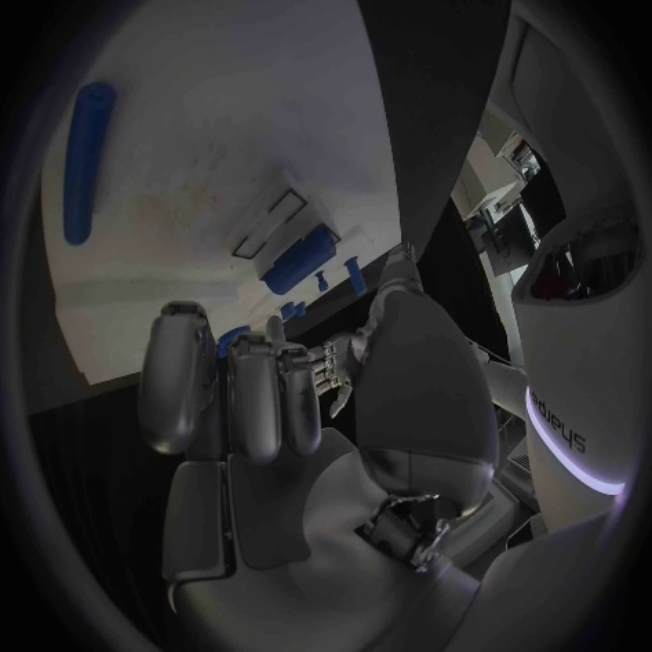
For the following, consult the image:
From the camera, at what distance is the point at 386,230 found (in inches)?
9.53

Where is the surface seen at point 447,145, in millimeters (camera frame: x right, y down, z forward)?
(114, -135, 119)

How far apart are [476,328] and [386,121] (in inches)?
58.39

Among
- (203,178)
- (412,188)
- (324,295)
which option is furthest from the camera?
(324,295)

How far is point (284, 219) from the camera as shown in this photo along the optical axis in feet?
0.365

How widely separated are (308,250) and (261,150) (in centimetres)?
6.7

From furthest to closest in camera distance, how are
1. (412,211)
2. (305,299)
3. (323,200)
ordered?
(305,299), (412,211), (323,200)

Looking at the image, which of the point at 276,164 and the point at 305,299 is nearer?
the point at 276,164

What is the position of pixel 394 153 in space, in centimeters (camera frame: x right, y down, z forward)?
(5.3, -10.4, 11.1)

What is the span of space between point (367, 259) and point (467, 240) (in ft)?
4.315

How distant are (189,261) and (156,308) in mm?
41

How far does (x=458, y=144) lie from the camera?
0.121 meters

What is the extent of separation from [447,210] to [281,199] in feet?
4.883

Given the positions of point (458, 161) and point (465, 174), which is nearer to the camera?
point (458, 161)

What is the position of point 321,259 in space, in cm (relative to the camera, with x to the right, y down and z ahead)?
(-0.3, -4.1, 13.8)

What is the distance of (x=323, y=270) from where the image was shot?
9.55 inches

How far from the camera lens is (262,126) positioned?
6.0 centimetres

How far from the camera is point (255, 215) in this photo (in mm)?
102

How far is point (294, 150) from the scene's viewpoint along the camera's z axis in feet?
0.262

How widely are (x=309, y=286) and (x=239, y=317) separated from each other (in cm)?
11.1

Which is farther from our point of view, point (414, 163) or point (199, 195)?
point (414, 163)

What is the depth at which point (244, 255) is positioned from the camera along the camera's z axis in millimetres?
119

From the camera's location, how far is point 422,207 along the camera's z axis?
0.739 ft
